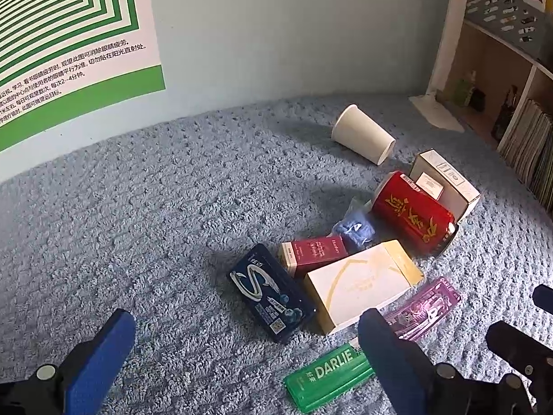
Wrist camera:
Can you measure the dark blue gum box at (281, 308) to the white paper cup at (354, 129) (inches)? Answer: Approximately 11.6 inches
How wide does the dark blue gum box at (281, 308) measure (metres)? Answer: Approximately 0.049 metres
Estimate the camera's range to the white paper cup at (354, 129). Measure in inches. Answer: Approximately 14.9 inches
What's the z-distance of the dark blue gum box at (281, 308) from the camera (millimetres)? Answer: Approximately 249 millimetres
